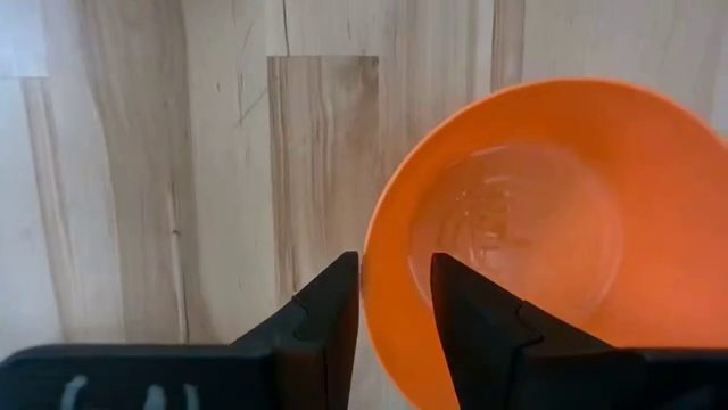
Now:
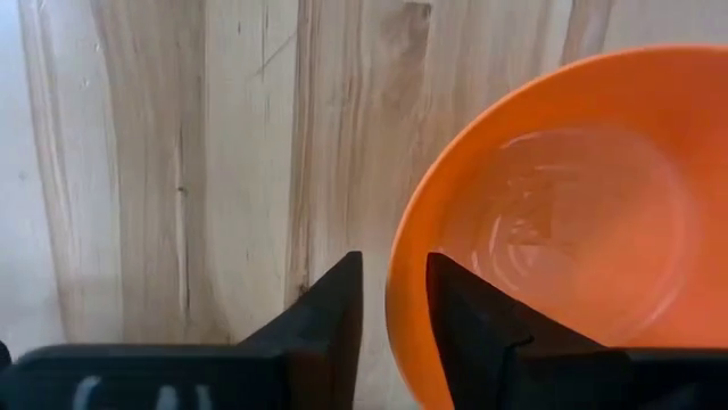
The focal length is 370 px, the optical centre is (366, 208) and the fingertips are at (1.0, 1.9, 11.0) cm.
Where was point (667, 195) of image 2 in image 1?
[595, 200]
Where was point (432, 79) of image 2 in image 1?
[386, 116]
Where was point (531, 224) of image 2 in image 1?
[486, 231]
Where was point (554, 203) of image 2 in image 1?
[504, 211]
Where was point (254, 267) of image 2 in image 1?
[246, 294]
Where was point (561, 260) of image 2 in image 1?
[513, 258]
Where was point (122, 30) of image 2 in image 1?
[115, 97]
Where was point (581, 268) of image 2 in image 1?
[532, 263]
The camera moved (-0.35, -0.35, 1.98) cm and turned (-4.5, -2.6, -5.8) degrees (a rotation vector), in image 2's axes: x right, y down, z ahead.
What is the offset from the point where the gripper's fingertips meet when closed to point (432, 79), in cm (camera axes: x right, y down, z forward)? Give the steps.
In image 1: (386, 116)
Lens distortion: small
With the camera's turn undone = (386, 116) rotated by (4.5, 2.6, 5.8) degrees = (414, 88)
Parallax in x = 414 - 432 = -18 px
Pixels from centre = 414 - 366 = 48 px
Depth = (focal length × move right - pixels from centre × move ahead) / parallax = (370 × (-0.35) - 48 × 1.98) / (-18) = (-129.5 - 95.04) / (-18) = -224.54 / (-18) = 12.5 cm
Right of the camera = (x - centre x) × depth / focal length = (432 - 366) × 12.5 / 370 = 2.2 cm
Down from the camera = (y - centre y) × depth / focal length = (79 - 208) × 12.5 / 370 = -4.4 cm
Offset = (right, down, depth) - fingertips = (2.2, -4.4, 12.5) - (1.0, 1.9, 11.0) = (1.2, -6.3, 1.5) cm
Between the fingers? no
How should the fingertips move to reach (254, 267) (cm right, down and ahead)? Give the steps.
In image 1: (246, 294)
Lens distortion: small
With the camera's turn undone = (246, 294) rotated by (4.5, 2.6, 5.8) degrees = (259, 252)
Parallax in y = 252 - 267 = -15 px
Pixels from centre = 252 - 208 = 44 px
Depth = (focal length × move down - pixels from centre × move ahead) / parallax = (370 × (-0.35) - 44 × 1.98) / (-15) = (-129.5 - 87.12) / (-15) = -216.62 / (-15) = 14.4 cm
Right of the camera = (x - centre x) × depth / focal length = (254 - 366) × 14.4 / 370 = -4.4 cm
Down from the camera = (y - centre y) × depth / focal length = (267 - 208) × 14.4 / 370 = 2.3 cm
Offset = (right, down, depth) - fingertips = (-4.4, 2.3, 14.4) - (1.0, 1.9, 11.0) = (-5.4, 0.4, 3.4) cm
Between the fingers? no
